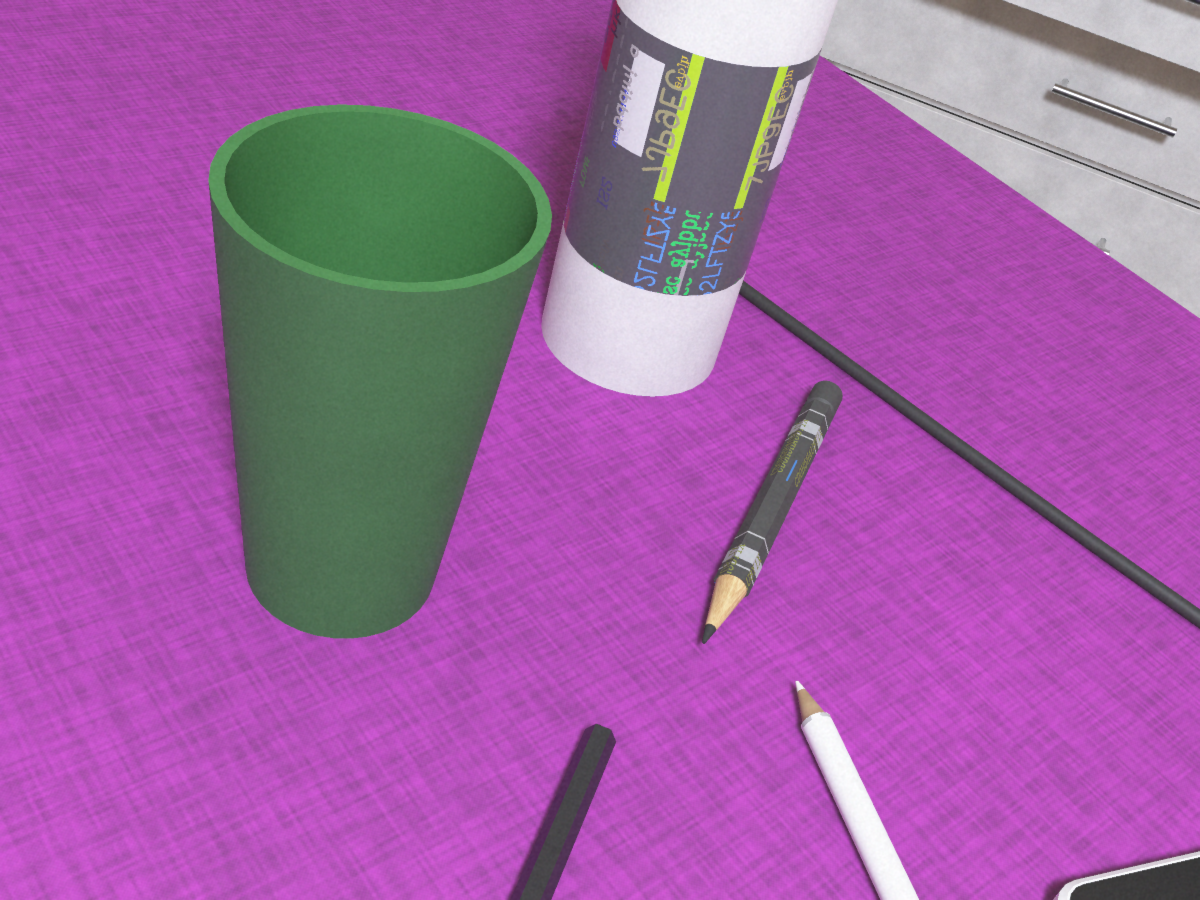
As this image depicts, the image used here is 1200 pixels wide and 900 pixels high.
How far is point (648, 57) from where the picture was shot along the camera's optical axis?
1.161 ft

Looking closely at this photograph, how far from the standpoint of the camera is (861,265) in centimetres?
51.1

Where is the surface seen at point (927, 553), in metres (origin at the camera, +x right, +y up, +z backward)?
(0.098, -0.031, -0.395)

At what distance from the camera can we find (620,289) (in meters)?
0.398

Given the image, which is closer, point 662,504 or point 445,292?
point 445,292

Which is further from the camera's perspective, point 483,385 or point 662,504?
point 662,504

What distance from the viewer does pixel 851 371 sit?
45.2 centimetres

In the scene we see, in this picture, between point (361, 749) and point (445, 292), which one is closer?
point (445, 292)

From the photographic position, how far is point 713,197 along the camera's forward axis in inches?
14.76

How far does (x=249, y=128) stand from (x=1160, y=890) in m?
0.270

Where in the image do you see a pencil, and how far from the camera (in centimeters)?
[772, 504], 38.2 centimeters

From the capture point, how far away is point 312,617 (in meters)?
0.320

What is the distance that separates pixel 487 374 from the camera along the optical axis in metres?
0.279

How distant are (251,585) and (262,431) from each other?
6.3 cm

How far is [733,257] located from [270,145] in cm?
15.9

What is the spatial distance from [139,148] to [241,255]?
0.246 m

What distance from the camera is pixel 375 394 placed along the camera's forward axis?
0.265 m

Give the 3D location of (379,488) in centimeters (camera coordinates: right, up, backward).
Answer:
(-4.8, -0.8, -28.7)
